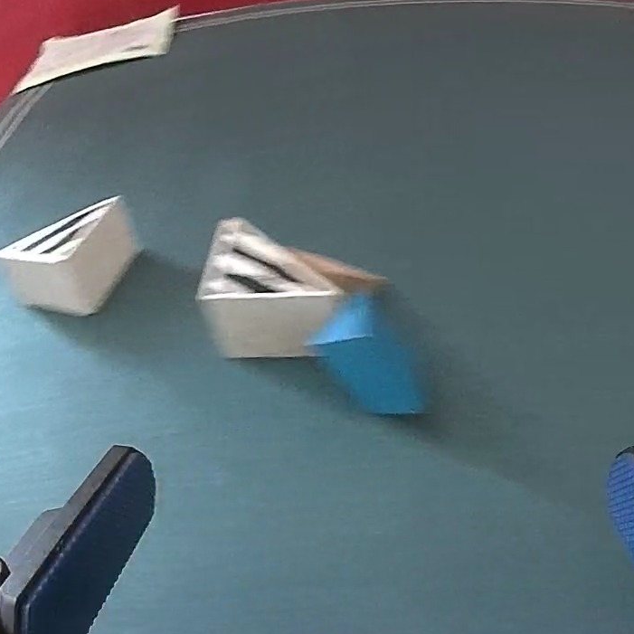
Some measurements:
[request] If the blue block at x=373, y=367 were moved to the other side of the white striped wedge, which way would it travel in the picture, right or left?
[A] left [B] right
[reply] [A] left
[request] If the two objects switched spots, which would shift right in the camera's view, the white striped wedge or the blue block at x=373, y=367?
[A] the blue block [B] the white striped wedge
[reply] [B] the white striped wedge
